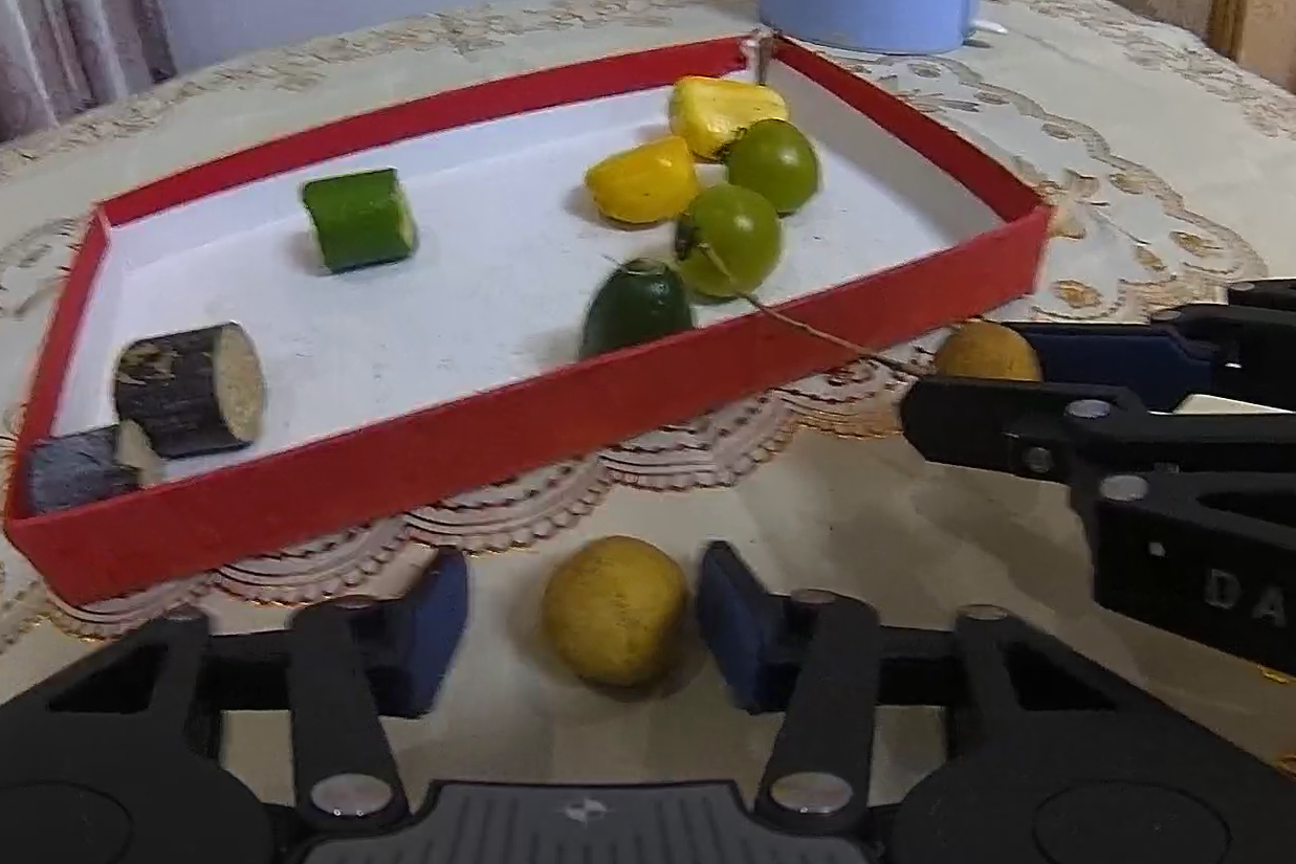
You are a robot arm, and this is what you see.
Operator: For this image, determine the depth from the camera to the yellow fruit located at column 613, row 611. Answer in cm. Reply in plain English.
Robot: Along the camera's viewing axis, the yellow fruit located at column 613, row 611 is 14.1 cm out.
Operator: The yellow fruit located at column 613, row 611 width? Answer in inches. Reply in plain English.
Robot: The yellow fruit located at column 613, row 611 is approximately 1.1 in in width.
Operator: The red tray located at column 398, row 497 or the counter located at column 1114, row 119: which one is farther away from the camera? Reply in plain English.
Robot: Between the red tray located at column 398, row 497 and the counter located at column 1114, row 119, the object deeper in the scene is the counter.
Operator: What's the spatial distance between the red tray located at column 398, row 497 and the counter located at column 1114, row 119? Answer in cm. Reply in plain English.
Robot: The actual distance between the red tray located at column 398, row 497 and the counter located at column 1114, row 119 is close to 43.4 cm.
